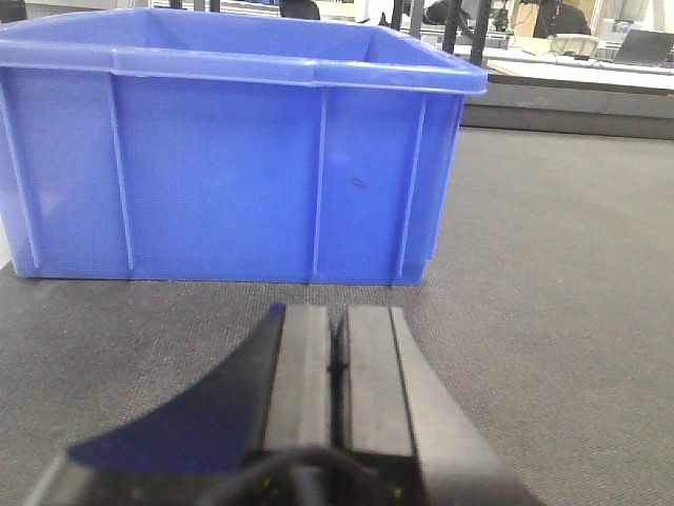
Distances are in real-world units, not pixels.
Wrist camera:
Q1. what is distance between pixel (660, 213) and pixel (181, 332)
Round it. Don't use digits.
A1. Fifty-eight centimetres

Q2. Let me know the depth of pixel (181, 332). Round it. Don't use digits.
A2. Thirty-three centimetres

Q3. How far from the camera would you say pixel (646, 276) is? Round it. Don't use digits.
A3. Forty-seven centimetres

